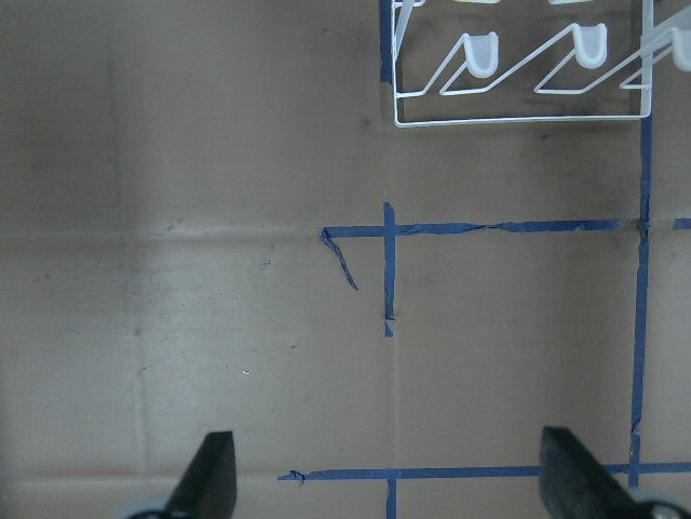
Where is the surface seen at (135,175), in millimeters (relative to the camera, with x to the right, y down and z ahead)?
(-202, -76, 468)

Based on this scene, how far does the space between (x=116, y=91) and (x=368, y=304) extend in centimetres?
30.7

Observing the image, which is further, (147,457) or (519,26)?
(147,457)

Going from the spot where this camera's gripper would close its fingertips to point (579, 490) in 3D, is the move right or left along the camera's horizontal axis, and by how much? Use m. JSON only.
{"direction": "right", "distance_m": 0.045}

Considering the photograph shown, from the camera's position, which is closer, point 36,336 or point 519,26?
point 519,26

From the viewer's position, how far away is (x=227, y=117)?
462 millimetres

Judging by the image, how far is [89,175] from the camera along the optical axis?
1.536ft

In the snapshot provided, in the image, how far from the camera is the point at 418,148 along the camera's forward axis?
1.524ft

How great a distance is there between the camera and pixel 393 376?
486 millimetres

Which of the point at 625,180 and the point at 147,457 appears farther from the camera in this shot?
the point at 147,457

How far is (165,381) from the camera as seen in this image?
0.488m

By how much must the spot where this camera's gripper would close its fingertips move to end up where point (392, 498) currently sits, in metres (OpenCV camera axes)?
(0.030, 0.182, 0.339)

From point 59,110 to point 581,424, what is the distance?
58.1cm

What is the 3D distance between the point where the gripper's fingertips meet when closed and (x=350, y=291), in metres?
0.320

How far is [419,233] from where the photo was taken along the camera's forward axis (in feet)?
1.549

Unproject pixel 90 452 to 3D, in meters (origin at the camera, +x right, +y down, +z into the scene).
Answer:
(-0.260, 0.195, 0.496)

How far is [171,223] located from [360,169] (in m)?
0.185

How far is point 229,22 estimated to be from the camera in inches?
17.87

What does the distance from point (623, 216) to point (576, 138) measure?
86mm

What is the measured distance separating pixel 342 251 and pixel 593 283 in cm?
24.0

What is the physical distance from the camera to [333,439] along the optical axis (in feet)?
1.618

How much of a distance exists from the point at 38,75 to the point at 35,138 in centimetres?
5.8

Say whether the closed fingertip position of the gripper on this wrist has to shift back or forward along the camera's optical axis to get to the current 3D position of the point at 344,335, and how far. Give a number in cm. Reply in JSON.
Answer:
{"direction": "forward", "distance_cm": 32.3}

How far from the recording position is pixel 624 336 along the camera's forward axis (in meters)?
0.480

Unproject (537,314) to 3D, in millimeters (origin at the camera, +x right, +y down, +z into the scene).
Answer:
(178, 55, 479)
